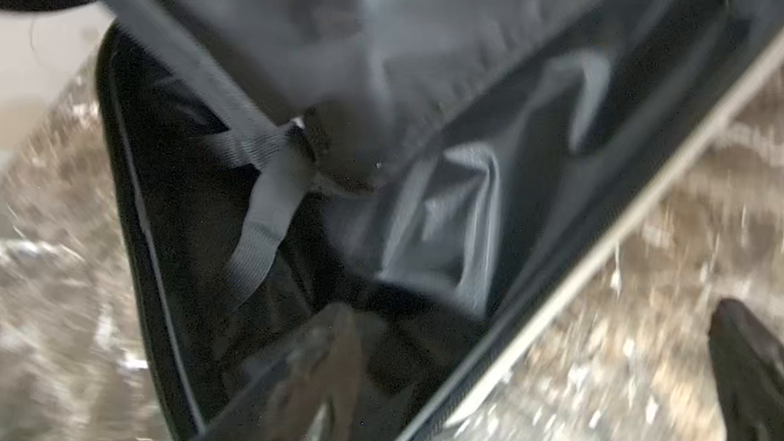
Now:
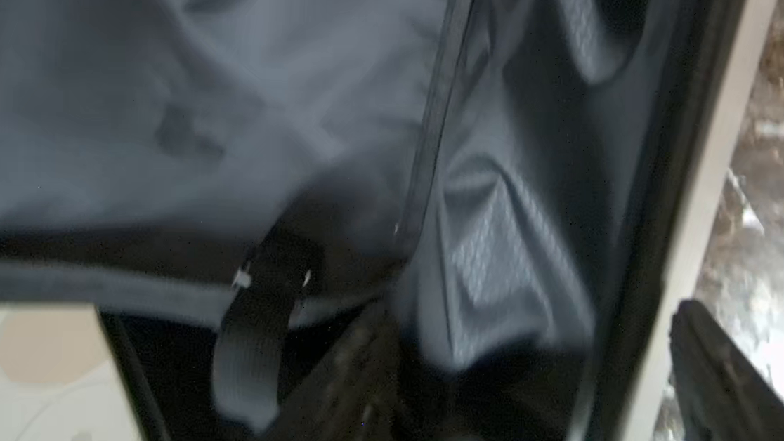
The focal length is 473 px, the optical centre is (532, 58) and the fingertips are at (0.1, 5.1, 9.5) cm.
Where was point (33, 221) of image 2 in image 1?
out of view
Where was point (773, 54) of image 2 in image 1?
[669, 197]
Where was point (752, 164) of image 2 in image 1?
[632, 251]
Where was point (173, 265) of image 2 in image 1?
[241, 85]
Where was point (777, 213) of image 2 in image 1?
[632, 284]
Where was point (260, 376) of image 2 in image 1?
[289, 204]
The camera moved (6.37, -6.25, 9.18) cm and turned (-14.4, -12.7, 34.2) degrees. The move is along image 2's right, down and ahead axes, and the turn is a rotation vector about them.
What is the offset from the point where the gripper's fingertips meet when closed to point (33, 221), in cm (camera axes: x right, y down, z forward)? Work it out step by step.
Same point in image 1: out of view, so can't triangulate
Estimated depth ≈ 18.7 cm
Right of the camera ≈ -19.8 cm
Down from the camera ≈ 6.0 cm
From the fingertips = (right, down, depth) − fingertips = (-19.8, 6.0, 18.7) − (0.1, 5.1, 9.5) = (-19.9, 0.9, 9.2) cm
Between the fingers? no
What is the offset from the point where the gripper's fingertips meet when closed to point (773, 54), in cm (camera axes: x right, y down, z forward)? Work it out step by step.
Same point in image 1: (669, 197)
Lens distortion: small, but non-square pixels can throw off triangulation
Estimated depth ≈ 16.2 cm
Right of the camera = (x − centre x) × depth ÷ focal length = (773 − 532) × 16.2 ÷ 473 = 8.3 cm
Down from the camera = (y − centre y) × depth ÷ focal length = (54 − 58) × 16.2 ÷ 473 = -0.1 cm
From the fingertips = (right, down, depth) − fingertips = (8.3, -0.1, 16.2) − (0.1, 5.1, 9.5) = (8.2, -5.2, 6.7) cm
Between the fingers? no
